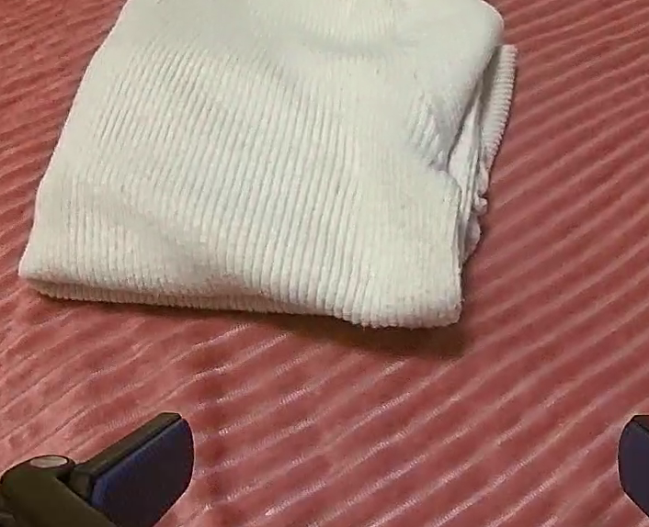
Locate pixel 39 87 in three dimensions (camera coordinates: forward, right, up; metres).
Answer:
(0.390, -0.179, 0.107)

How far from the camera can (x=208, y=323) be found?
0.288 m

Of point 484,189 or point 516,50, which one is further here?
point 516,50

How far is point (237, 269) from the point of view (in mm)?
259

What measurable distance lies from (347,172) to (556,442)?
5.31 inches

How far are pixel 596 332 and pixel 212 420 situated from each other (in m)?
0.162

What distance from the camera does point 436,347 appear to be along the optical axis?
0.277 meters

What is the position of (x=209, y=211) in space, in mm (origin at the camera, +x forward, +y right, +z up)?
(267, -45, 20)

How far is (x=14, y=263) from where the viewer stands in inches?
12.32

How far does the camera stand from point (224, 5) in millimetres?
380

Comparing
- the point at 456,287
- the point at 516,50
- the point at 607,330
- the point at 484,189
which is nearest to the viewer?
the point at 456,287

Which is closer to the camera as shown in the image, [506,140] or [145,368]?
[145,368]

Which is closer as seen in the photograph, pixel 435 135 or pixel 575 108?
pixel 435 135

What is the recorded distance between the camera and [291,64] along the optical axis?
0.327m

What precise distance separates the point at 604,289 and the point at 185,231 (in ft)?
0.590

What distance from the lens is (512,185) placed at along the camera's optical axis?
0.320 meters

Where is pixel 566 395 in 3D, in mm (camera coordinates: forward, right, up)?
(258, 96, -53)

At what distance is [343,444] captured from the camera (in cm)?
25.5

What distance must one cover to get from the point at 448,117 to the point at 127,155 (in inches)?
5.57

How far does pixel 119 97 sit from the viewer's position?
30.7cm

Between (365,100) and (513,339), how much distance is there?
123 millimetres

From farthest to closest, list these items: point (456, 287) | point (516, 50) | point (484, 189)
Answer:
point (516, 50)
point (484, 189)
point (456, 287)

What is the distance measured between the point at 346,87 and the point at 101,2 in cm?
23.6
